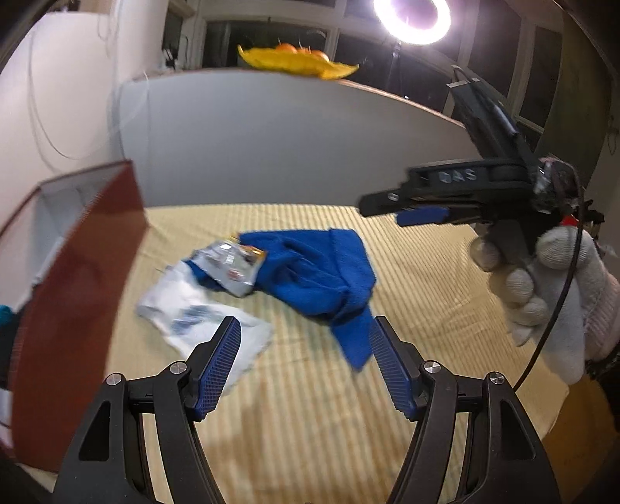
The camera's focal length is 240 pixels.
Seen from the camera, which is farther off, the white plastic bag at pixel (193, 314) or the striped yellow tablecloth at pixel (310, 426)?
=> The white plastic bag.
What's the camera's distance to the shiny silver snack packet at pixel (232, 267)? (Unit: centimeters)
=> 22.3 centimeters.
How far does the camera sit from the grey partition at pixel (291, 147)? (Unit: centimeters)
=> 54.8 centimeters.
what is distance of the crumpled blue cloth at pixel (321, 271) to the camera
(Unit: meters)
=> 0.244 meters.
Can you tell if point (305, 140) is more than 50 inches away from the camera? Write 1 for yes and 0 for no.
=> 0
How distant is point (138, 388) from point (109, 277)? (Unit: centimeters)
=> 17.2 centimeters.
